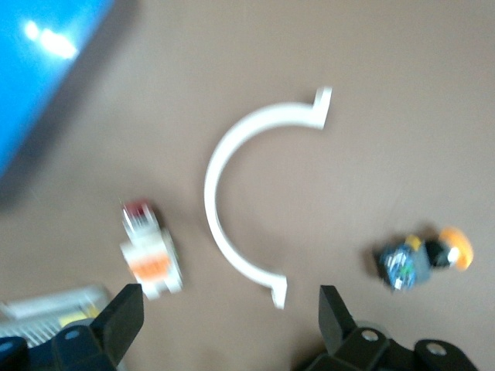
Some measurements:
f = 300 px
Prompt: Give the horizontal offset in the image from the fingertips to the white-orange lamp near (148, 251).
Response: It's 77 millimeters to the left.

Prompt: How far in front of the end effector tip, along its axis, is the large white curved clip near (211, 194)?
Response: 104 millimeters.

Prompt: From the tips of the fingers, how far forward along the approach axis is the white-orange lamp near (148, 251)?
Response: Roughly 91 millimeters.

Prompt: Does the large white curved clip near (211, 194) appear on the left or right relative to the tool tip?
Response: From what I can see, left.

